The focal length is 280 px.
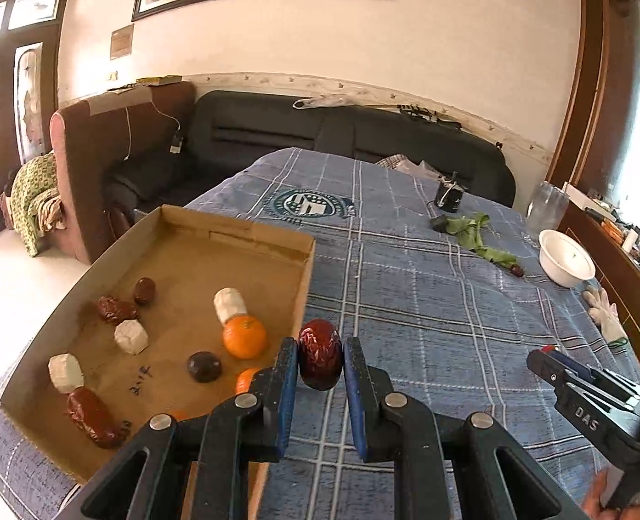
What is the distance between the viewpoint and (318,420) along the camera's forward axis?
186 millimetres

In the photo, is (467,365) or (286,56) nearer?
(467,365)

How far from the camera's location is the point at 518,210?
55.09 inches

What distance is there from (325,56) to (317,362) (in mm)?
1691

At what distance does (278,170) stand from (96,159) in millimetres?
1127

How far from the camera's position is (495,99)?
46.19 inches

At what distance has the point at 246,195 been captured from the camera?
1.504 ft

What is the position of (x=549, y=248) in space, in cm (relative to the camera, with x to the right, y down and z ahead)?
(47.3, -2.9, 44.2)

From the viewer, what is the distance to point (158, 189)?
1.179m

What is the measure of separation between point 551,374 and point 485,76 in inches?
65.20

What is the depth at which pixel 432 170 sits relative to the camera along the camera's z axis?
1071 millimetres

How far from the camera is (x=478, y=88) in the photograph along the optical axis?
46.30 inches

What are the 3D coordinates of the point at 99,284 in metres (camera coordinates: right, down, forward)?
(-0.219, 0.022, 0.217)

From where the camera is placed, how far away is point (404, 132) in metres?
1.249

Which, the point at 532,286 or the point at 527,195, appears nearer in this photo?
the point at 532,286

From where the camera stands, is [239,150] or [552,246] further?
[239,150]

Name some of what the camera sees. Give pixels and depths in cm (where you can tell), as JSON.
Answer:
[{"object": "cardboard tray", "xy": [252, 240], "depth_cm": 32.4}, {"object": "dark red date", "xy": [319, 354], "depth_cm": 10.7}, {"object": "dark sofa", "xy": [322, 133], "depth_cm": 130.3}, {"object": "white bowl", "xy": [566, 266]}]

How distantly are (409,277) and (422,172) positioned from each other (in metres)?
0.768
